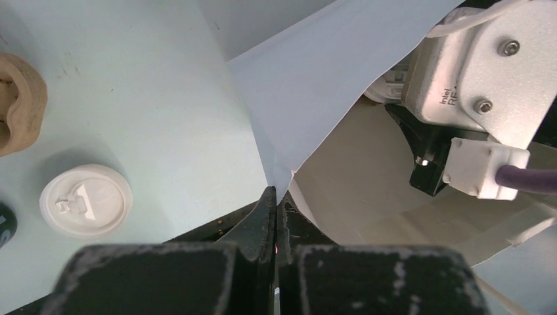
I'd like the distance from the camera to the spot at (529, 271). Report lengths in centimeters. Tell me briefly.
Its depth is about 54.5 cm.
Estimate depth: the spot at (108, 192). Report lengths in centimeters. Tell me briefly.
About 35.3 cm from the camera.
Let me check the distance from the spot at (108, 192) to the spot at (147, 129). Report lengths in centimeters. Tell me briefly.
It comes to 9.3 cm.
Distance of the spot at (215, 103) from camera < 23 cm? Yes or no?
no
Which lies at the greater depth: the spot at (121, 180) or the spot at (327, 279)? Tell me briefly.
The spot at (121, 180) is more distant.
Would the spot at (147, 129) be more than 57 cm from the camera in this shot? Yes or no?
no
